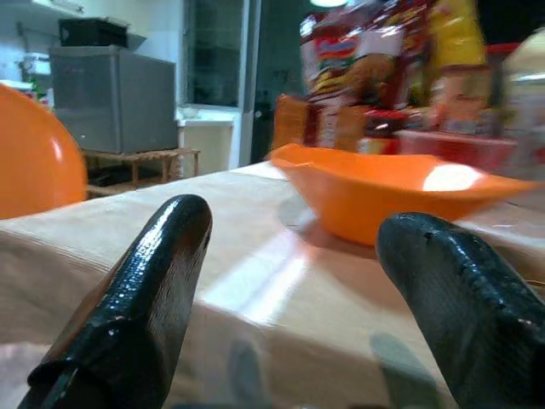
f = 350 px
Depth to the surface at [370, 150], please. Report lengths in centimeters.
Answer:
About 49.8 cm
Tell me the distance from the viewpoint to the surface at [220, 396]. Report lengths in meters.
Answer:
About 0.170 m
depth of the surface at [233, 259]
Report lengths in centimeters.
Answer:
About 21.2 cm
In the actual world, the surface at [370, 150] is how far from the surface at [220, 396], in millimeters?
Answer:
About 406 mm
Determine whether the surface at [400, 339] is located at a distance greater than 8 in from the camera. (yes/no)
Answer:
No
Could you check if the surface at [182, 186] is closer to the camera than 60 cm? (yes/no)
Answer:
Yes
